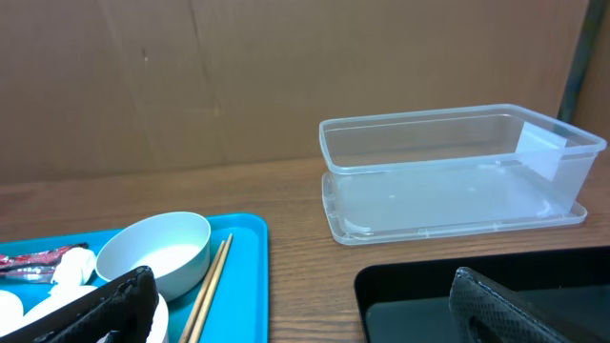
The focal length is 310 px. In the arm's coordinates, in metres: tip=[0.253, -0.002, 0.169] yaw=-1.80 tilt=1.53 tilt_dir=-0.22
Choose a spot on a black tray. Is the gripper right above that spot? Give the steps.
Black tray: at (559, 277)
Going straight down, the gripper lands: below the picture
Offset right in the picture ~ 0.232 m
Offset up in the picture ~ 0.151 m
Picture right, in the arm's axes = (cos(yaw), sin(yaw)) = (cos(-1.80), sin(-1.80)) = (-0.227, -0.974)
Picture up, in the arm's axes = (-sin(yaw), cos(yaw)) = (0.974, -0.227)
Move = offset right * picture right + offset up * picture up = 0.232 * (-0.227, -0.974) + 0.151 * (0.974, -0.227) = (0.094, -0.260) m
Goal = tip + move = (0.253, -0.002) + (0.094, -0.260) = (0.347, -0.262) m
Length of the move = sqrt(0.094**2 + (-0.260)**2) = 0.276 m
Lined up (within 0.02 m)? 0.276 >= 0.02, so no
